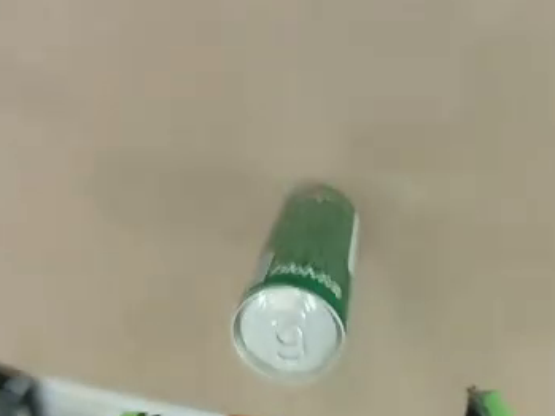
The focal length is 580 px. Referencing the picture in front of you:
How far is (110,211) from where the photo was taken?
0.40 metres

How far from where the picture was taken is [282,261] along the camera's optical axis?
0.865 feet

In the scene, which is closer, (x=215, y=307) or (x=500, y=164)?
(x=500, y=164)

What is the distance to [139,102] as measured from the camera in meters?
0.36

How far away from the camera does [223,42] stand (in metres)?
0.34

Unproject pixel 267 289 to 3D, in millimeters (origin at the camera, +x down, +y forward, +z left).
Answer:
(36, 248, 4)

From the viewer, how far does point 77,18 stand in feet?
1.15

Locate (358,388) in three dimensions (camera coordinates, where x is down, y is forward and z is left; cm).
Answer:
(13.8, 42.1, -6.2)

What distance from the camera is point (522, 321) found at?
37.3cm

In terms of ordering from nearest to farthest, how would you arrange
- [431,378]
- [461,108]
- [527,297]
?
[461,108]
[527,297]
[431,378]

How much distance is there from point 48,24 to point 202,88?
119mm

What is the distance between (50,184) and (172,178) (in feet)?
0.33

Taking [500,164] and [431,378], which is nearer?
[500,164]

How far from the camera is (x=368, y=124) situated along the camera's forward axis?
34.3 centimetres

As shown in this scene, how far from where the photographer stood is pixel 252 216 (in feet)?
1.25

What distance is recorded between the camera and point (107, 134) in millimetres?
378

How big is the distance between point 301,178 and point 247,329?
5.28 inches

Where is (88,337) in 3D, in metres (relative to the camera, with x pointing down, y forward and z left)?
(0.105, 0.452, 0.159)

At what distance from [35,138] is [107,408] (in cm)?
41.8

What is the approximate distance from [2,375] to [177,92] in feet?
1.71

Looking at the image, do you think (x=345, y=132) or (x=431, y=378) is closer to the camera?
(x=345, y=132)

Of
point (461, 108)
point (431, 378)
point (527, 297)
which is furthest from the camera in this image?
point (431, 378)

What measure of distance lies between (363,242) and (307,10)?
0.15 meters
